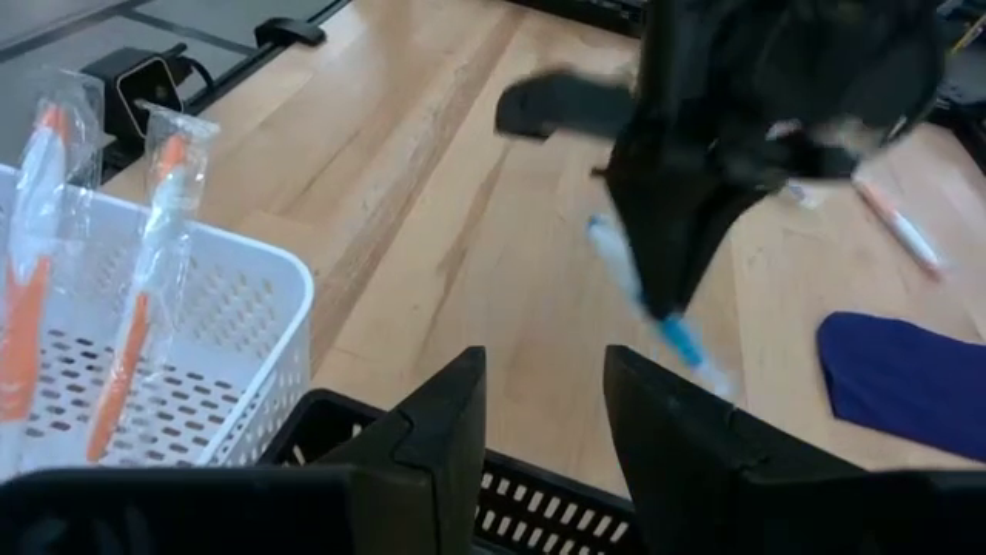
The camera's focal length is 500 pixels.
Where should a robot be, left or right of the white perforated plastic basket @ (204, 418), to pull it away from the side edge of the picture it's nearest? right
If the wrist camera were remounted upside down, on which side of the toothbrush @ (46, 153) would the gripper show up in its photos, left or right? left
